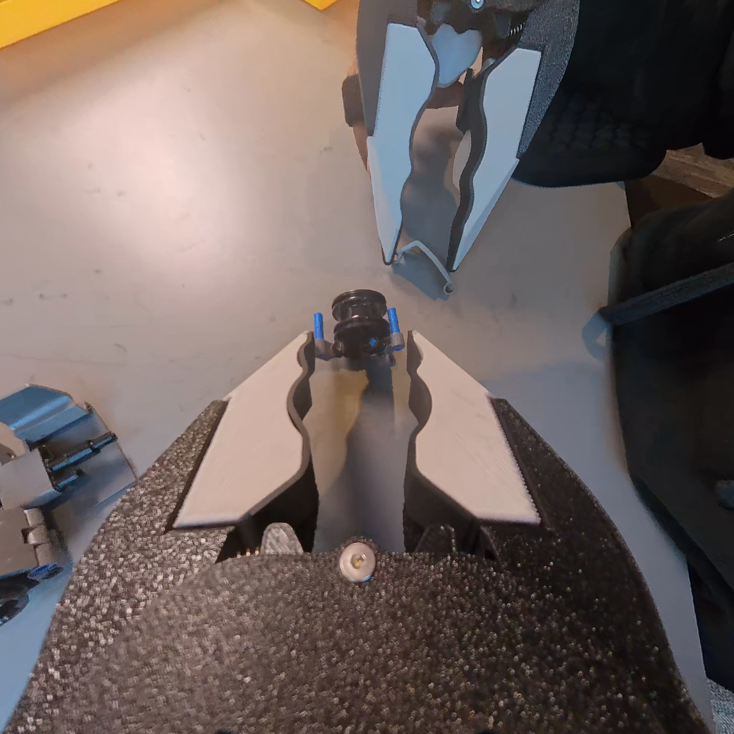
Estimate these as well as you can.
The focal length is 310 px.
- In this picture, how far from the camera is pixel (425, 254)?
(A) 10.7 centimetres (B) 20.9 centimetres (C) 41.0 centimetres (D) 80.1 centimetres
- (B)
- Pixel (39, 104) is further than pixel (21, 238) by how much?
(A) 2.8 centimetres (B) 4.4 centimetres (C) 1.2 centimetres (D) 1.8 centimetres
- (A)
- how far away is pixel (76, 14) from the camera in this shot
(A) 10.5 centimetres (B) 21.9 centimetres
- (B)
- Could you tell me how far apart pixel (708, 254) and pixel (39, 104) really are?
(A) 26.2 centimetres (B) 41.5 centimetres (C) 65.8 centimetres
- (B)
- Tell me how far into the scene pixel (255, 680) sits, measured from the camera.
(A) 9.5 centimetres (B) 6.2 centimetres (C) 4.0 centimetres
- (C)
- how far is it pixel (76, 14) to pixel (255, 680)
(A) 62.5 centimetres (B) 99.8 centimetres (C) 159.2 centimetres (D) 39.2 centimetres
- (D)
